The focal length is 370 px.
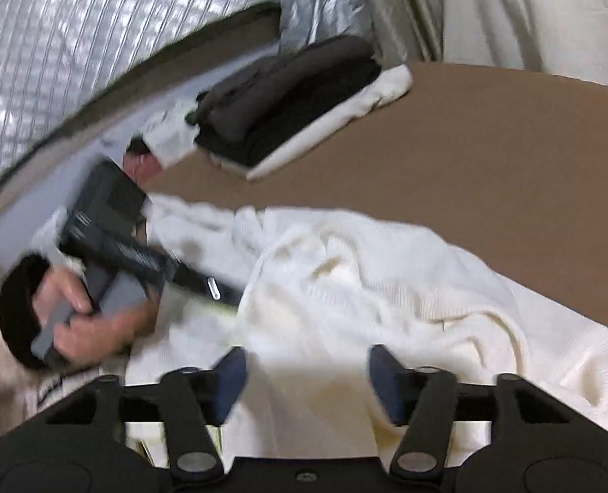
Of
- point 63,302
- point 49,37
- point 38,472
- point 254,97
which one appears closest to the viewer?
point 38,472

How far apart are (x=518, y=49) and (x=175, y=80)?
1.114m

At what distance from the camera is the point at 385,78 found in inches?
24.89

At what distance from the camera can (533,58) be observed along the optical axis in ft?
2.275

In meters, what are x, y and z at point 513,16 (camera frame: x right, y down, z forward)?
(0.512, -0.582, 0.677)

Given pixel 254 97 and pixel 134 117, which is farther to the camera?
pixel 134 117

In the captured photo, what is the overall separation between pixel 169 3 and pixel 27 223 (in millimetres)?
923

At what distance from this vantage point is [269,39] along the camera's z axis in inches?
51.80

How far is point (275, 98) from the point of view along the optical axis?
1.805 feet

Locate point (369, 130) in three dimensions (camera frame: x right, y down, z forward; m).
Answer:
(0.105, -0.187, 0.567)

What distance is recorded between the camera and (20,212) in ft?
3.488

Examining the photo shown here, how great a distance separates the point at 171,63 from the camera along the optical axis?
1162mm

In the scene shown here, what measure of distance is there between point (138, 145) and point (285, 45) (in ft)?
2.343

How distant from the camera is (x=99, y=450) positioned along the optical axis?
5.2 cm

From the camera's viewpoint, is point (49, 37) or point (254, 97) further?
point (49, 37)

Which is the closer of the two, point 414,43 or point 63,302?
point 63,302

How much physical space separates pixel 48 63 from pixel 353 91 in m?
1.016

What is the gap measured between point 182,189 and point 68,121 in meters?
0.730

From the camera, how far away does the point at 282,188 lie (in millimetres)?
526

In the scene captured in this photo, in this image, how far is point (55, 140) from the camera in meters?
1.040

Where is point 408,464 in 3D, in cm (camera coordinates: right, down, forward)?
(1.8, 3.7, 5.3)

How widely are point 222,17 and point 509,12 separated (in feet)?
2.894

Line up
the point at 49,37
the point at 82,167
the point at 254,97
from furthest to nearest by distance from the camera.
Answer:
the point at 82,167
the point at 49,37
the point at 254,97
